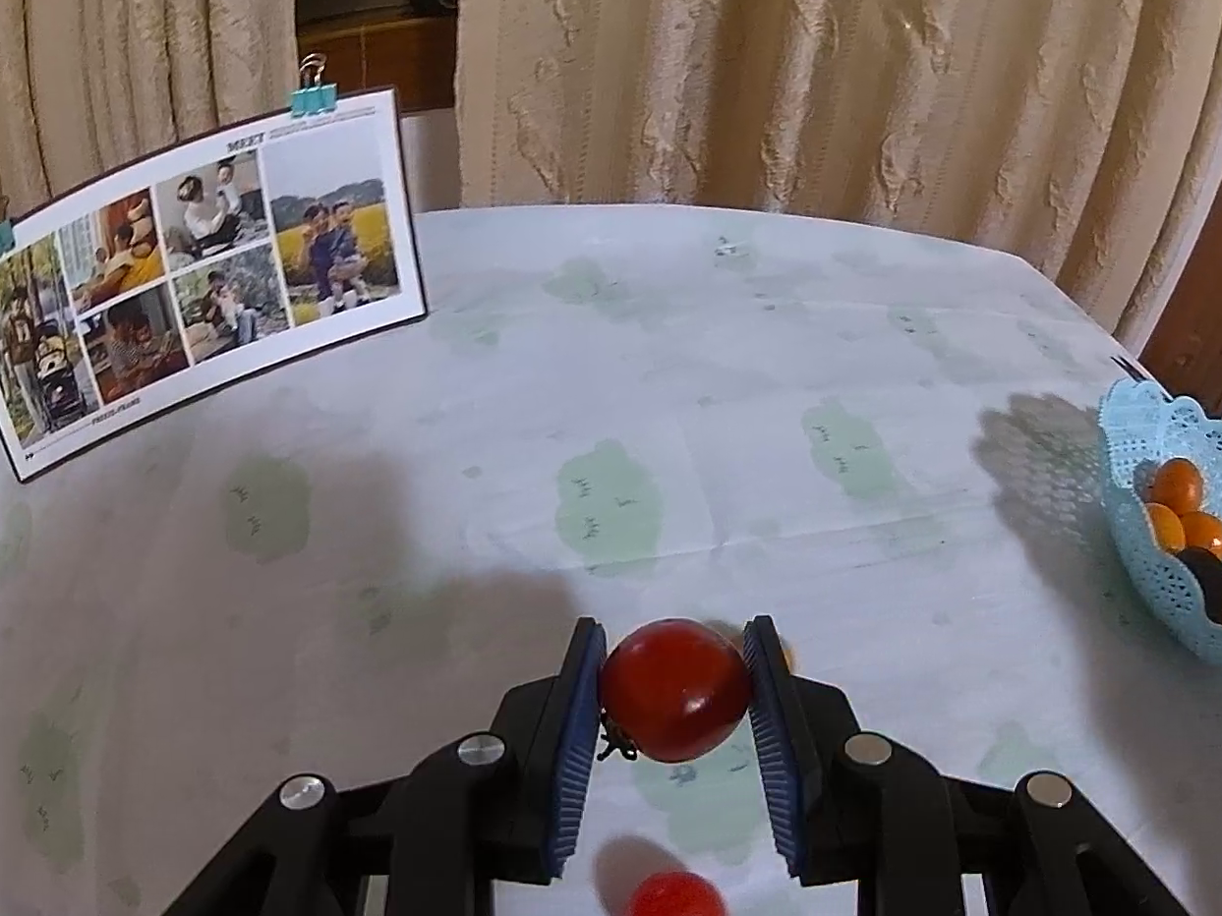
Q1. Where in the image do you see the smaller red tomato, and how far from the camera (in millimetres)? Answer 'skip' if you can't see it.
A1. x=677, y=914, 126 mm

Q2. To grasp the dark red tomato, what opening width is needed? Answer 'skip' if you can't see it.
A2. 27 mm

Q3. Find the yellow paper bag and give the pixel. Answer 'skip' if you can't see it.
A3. skip

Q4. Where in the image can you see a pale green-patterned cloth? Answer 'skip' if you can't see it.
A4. x=485, y=469

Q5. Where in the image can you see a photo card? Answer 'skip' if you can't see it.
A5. x=190, y=276

